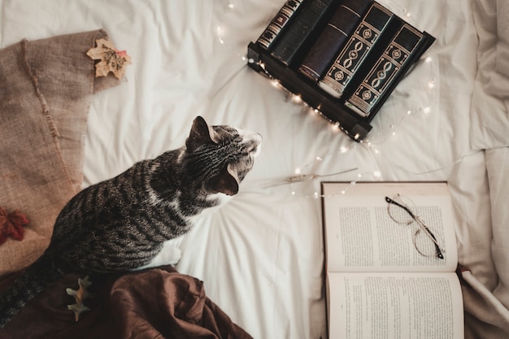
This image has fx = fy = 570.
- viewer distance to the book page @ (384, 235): 93 cm
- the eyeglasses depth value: 92 cm
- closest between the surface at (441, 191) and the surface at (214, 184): the surface at (214, 184)
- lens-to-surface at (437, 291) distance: 90 cm
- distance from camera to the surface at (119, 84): 98 cm
